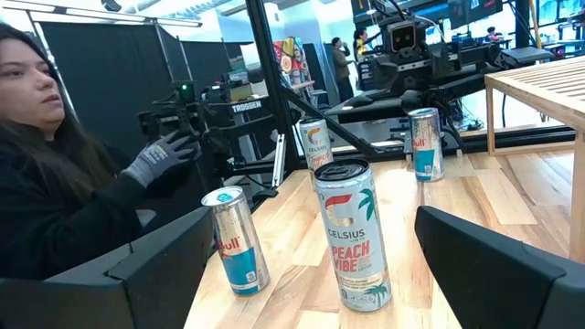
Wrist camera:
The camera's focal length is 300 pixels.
From the camera's view, the space between the grey glove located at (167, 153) and the silver-topped can located at (425, 124) lies on which side of the silver-topped can located at (425, 124), left or right?

left

Which direction, right or left, in the image should the silver-topped can located at (425, 124) be carried to place it onto the grey glove?

left

If the photo were rotated 90 degrees clockwise, which would be further left: the slim can located at (344, 177) or the silver-topped can located at (425, 124)?

the slim can

A horizontal line sweeps down the photo from the top edge. Which of the slim can located at (344, 177) or the silver-topped can located at (425, 124) does it touch first?

the silver-topped can

